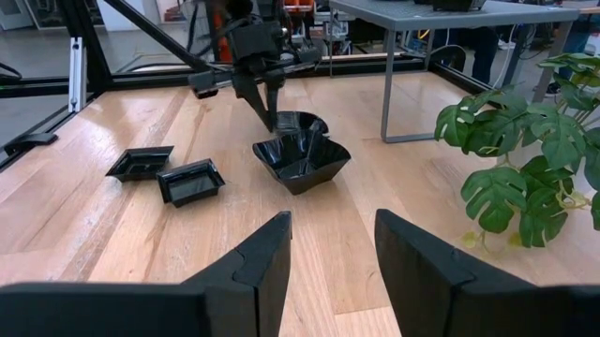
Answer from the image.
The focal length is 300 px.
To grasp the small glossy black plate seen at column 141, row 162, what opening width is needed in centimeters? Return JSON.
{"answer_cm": 6.0}

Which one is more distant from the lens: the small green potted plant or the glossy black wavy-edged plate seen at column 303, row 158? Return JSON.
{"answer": "glossy black wavy-edged plate"}

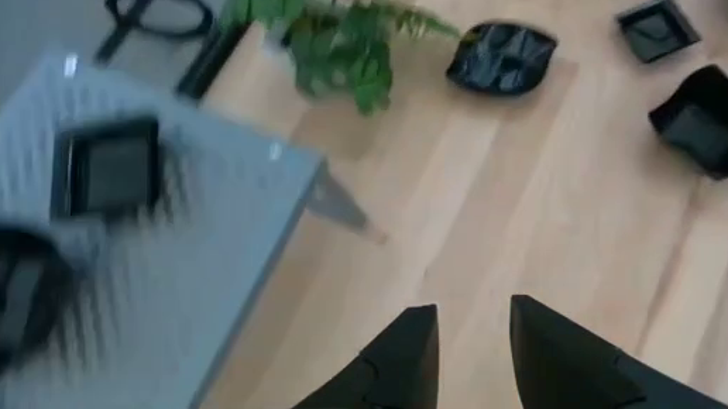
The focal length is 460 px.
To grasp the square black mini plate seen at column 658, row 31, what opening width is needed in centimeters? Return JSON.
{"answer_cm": 6.4}

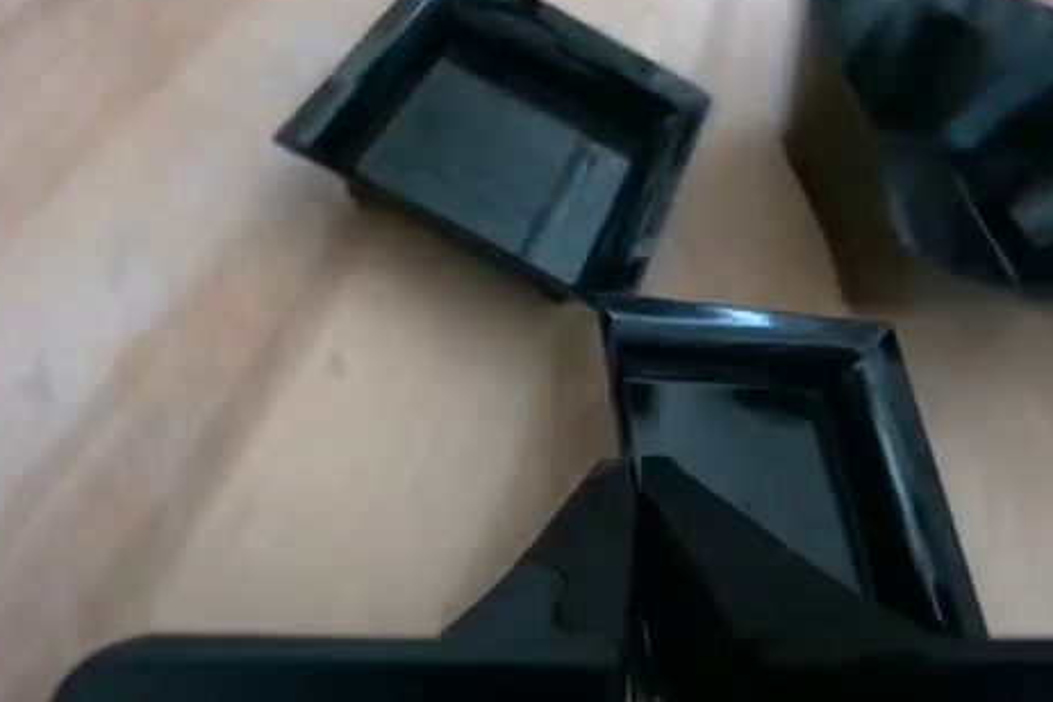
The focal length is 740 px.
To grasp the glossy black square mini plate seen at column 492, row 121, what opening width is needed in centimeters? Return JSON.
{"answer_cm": 6.1}

